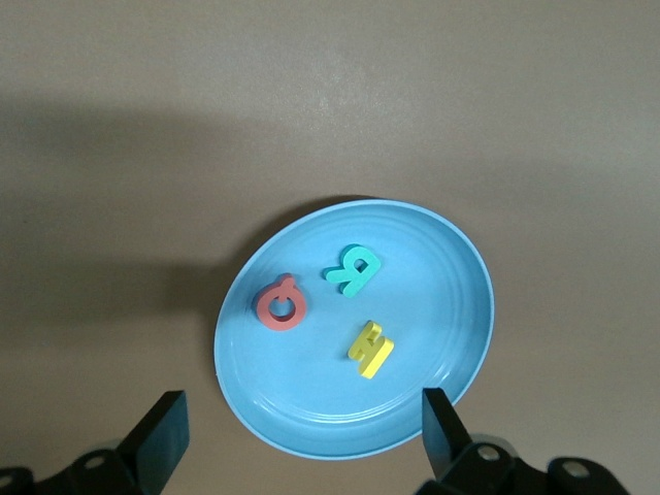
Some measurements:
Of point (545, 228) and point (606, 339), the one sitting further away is point (606, 339).
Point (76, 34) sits 20.0 cm from the camera.
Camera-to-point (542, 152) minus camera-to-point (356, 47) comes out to 4.9 cm.
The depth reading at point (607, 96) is 28.2 cm.
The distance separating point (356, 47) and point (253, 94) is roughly 6.7 cm.
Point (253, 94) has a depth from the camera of 22.8 cm.
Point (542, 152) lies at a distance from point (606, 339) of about 19.1 cm.
